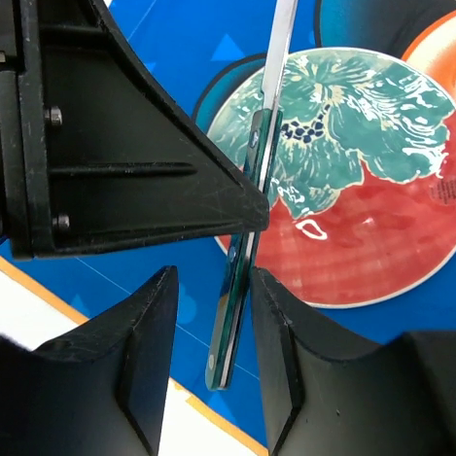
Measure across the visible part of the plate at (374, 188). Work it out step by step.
True span ≈ 20.4 cm
Edges: (355, 306), (393, 58)
Apparent span = sqrt((393 - 355)^2 + (306 - 58)^2) = 251 px
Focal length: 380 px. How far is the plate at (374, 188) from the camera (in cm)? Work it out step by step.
Depth = focal length * true span / apparent span = 380 * 20.4 / 251 = 30.9 cm
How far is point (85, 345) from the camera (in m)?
0.072
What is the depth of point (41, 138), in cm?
9.7
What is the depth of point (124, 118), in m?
0.119
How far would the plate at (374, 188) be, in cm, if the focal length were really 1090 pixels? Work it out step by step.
Depth = focal length * true span / apparent span = 1090 * 20.4 / 251 = 88.6 cm
